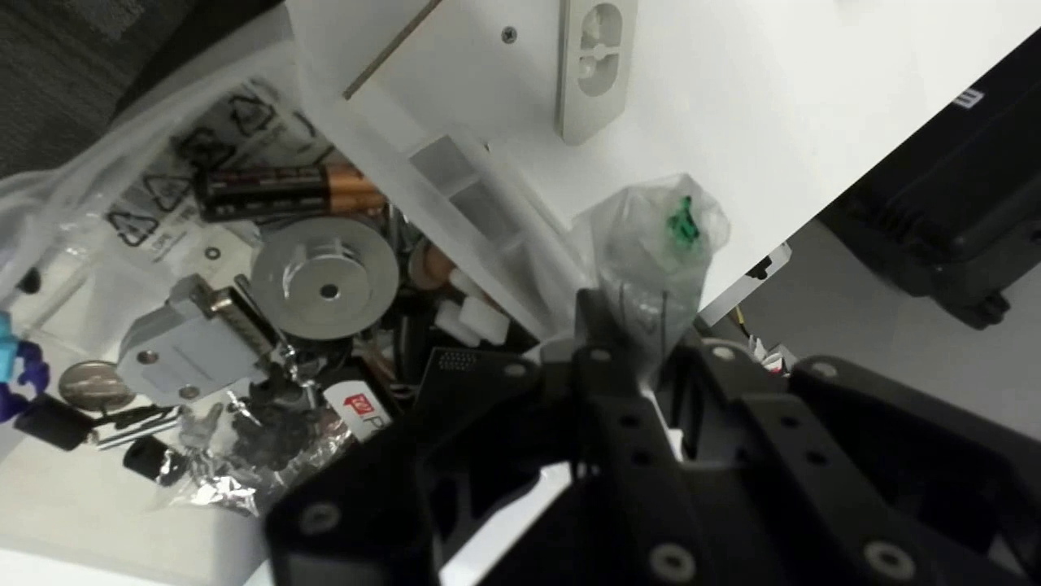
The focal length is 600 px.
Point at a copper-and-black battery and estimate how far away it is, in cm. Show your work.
Location: (250, 194)
Opposite edges: (288, 168), (291, 215)
Span in pixels = sqrt((291 - 288)^2 + (215 - 168)^2) = 47 px
Actual span: about 1.3 cm
Depth = focal length * actual span / span in pixels = 600 * 1.3 / 47 = 16.6 cm
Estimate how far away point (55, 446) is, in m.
0.189
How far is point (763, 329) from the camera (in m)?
1.322
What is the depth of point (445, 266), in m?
0.201
